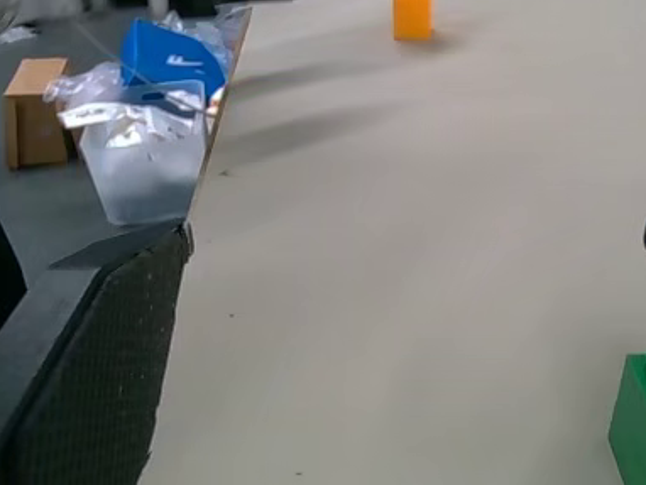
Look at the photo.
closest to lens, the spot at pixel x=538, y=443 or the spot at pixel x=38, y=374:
spot at pixel x=38, y=374
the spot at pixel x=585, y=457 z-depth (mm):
204
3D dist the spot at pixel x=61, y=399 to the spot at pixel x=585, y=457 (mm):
180
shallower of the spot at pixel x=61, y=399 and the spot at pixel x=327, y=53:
spot at pixel x=61, y=399
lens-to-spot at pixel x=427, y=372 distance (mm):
239
